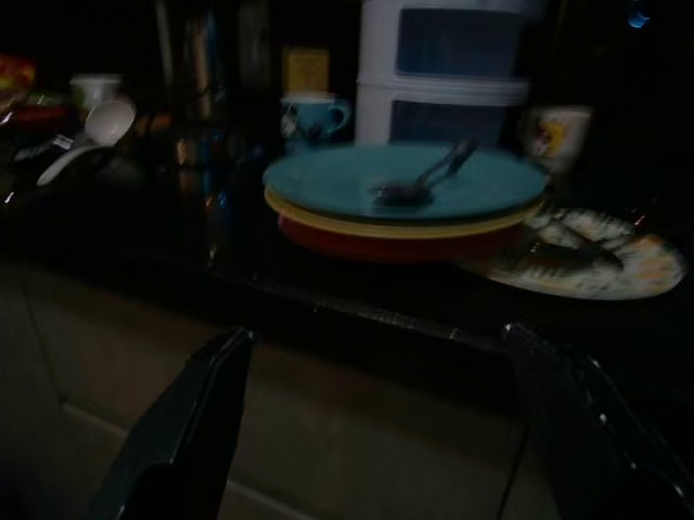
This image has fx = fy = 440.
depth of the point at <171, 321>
About 15.3 inches.
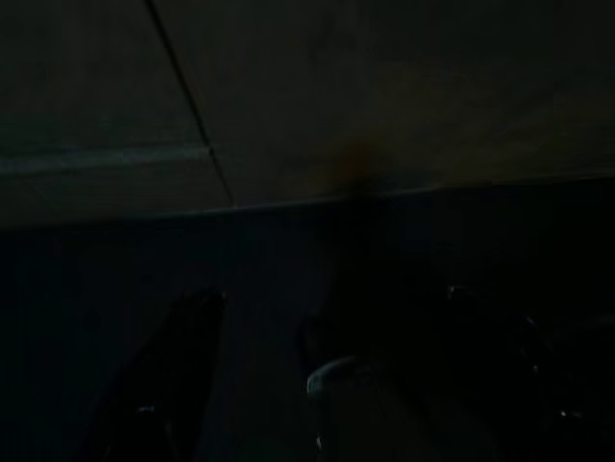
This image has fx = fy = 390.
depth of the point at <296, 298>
About 26.0 inches.
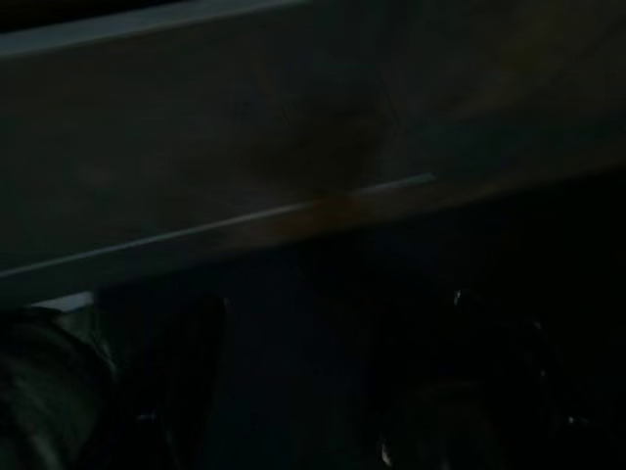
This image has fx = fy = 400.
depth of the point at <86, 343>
About 25.3 inches.
